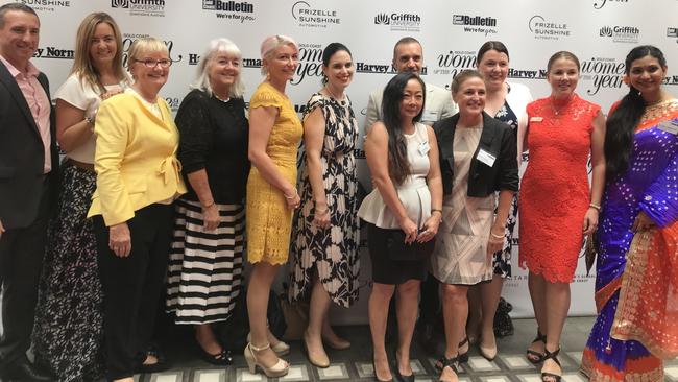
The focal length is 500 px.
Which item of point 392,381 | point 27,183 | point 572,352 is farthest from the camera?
point 572,352

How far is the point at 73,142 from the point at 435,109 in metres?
1.90

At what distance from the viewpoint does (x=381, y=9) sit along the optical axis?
126 inches

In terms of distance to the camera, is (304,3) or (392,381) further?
(304,3)

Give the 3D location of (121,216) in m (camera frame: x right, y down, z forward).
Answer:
(-0.91, 0.11, 2.09)

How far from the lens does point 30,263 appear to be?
7.72 feet

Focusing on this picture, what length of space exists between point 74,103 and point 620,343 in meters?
2.87

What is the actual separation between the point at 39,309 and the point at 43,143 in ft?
2.84

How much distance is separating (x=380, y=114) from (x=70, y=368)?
2.04m

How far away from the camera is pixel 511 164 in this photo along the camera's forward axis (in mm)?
2459

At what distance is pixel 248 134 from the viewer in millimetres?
2498

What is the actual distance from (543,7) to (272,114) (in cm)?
218

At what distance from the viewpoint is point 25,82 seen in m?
2.25

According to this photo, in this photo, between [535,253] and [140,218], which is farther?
[535,253]

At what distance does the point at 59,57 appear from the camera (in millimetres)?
2867

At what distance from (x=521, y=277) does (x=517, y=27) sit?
176 cm

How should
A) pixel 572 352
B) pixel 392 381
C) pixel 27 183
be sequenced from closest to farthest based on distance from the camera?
pixel 27 183
pixel 392 381
pixel 572 352

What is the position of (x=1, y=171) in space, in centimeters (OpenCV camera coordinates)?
(-142, -8, 209)

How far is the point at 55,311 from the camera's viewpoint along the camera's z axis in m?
2.39

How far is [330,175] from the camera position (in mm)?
2648

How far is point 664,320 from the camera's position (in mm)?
2365

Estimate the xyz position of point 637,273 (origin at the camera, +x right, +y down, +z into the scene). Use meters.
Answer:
(1.46, 0.41, 2.44)
